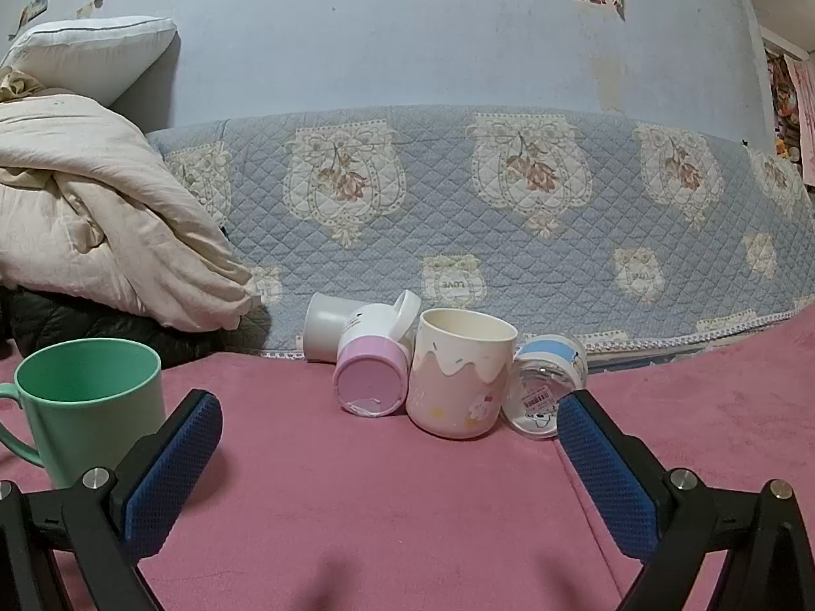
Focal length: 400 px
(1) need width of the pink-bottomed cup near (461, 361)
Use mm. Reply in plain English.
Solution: The real-world width of the pink-bottomed cup near (461, 361) is close to 76 mm.
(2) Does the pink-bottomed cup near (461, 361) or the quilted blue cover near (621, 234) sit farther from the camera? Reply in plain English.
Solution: Comparing the pink-bottomed cup near (461, 361) with the quilted blue cover near (621, 234), the object at greater depth is the quilted blue cover.
